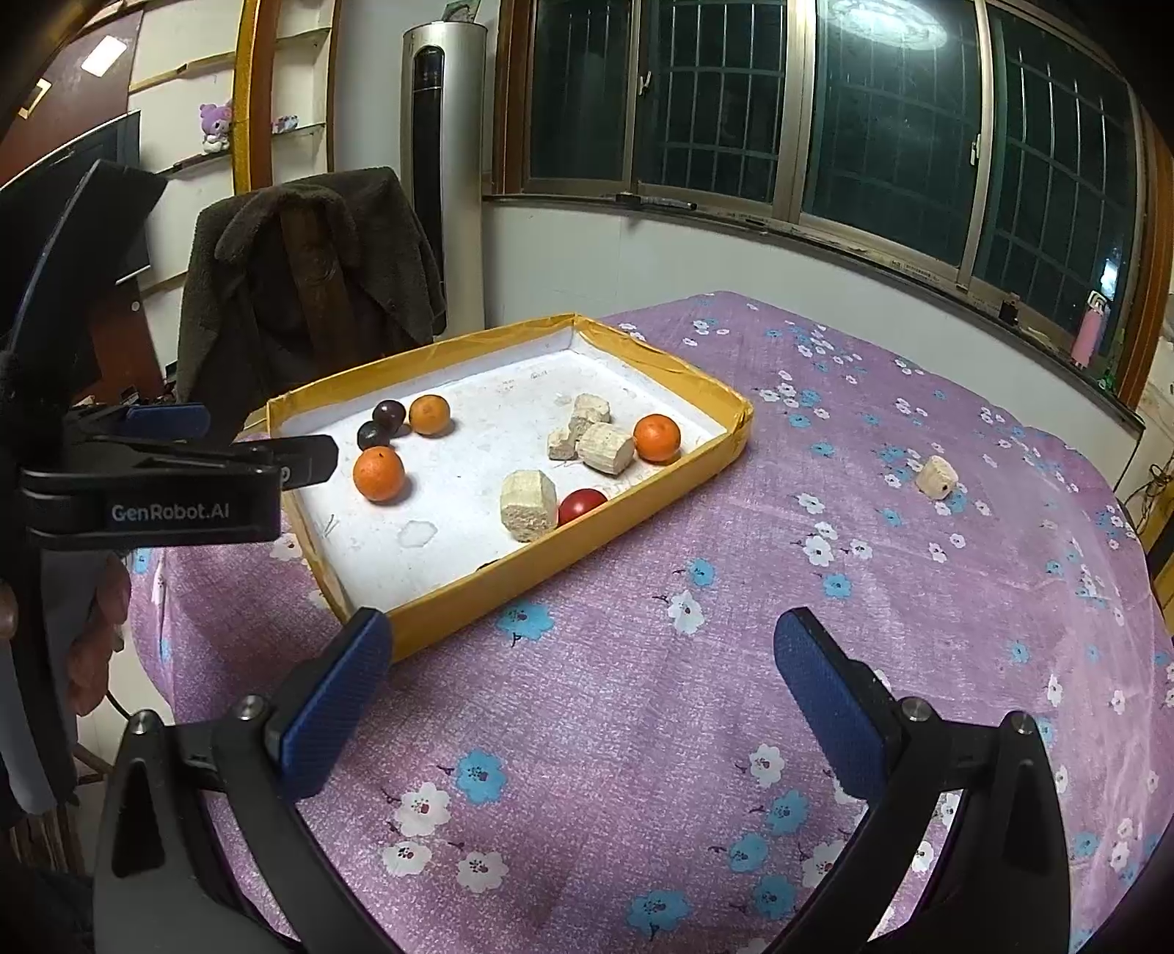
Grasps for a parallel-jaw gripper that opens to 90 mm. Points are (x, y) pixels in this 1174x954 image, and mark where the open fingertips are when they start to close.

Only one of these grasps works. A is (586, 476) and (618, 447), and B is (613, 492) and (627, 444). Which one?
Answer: A

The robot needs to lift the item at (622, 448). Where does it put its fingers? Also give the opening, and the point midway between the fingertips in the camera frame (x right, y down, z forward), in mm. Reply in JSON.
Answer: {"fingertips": [[538, 448], [639, 468]], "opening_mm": 70, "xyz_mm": [4, -18, 304]}

